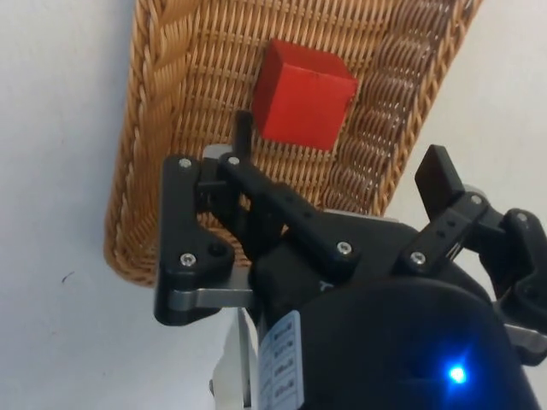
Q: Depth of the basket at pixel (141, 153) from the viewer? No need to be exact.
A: Its depth is about 33 cm.
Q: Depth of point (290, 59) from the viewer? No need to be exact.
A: Its depth is about 32 cm.
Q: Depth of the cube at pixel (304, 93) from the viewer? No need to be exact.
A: Its depth is about 32 cm.
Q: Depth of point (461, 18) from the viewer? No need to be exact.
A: Its depth is about 31 cm.
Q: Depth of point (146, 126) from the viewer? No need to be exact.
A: Its depth is about 32 cm.
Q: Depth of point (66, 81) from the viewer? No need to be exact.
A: Its depth is about 36 cm.
